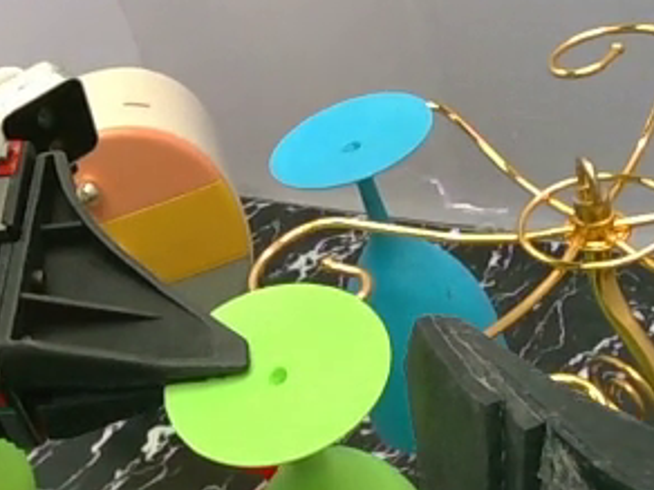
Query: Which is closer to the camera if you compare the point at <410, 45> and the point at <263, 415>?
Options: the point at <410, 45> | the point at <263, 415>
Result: the point at <263, 415>
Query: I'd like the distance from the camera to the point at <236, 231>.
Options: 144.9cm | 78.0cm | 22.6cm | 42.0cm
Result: 78.0cm
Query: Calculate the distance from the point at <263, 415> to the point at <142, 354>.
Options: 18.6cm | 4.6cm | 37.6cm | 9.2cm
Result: 4.6cm
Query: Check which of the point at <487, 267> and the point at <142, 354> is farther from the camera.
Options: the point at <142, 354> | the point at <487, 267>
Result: the point at <487, 267>
